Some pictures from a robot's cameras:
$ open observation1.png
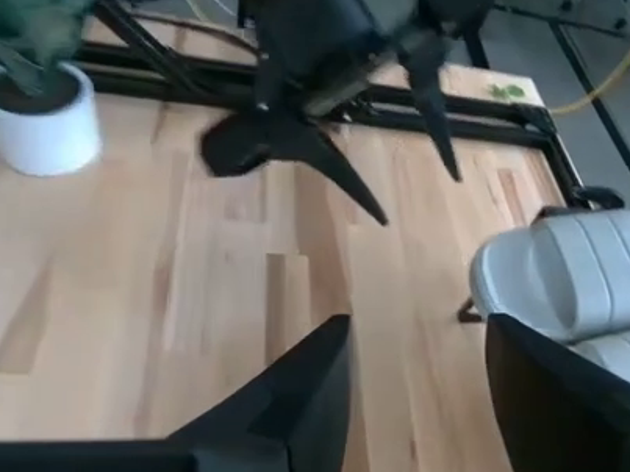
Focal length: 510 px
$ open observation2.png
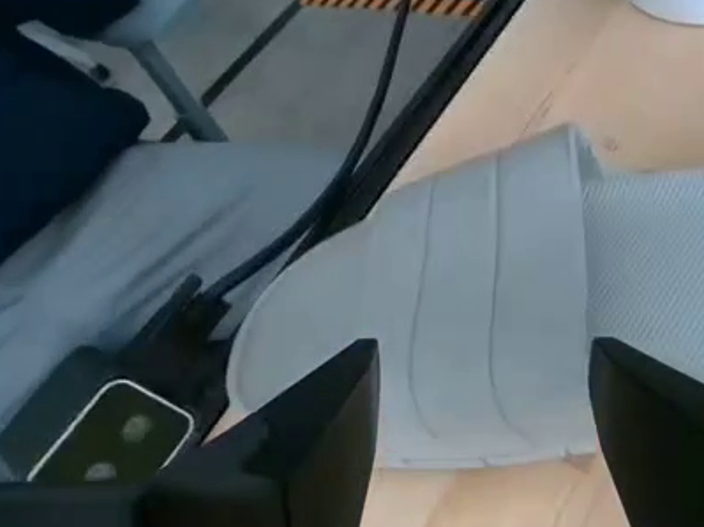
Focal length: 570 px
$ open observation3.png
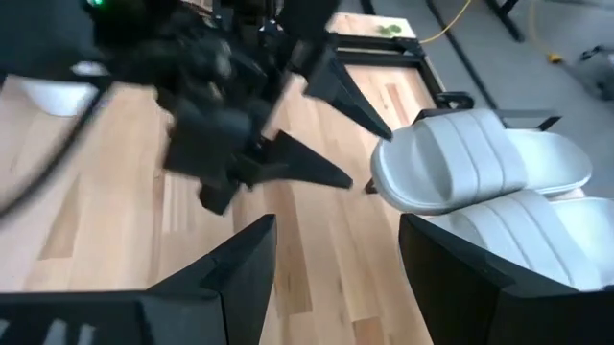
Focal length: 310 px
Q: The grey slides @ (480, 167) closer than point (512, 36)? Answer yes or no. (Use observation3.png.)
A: Yes
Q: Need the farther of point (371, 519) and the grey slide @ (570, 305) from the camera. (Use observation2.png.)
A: Point (371, 519)
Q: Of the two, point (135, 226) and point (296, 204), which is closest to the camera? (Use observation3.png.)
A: Point (135, 226)
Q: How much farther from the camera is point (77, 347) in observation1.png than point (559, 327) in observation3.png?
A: 0.397 meters
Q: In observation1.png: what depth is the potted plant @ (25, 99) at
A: Around 0.515 meters
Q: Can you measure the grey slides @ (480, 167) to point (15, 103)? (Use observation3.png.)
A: Around 0.601 meters
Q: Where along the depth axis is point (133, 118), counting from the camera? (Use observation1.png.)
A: Around 0.620 meters
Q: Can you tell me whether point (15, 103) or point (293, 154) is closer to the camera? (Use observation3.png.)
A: Point (293, 154)
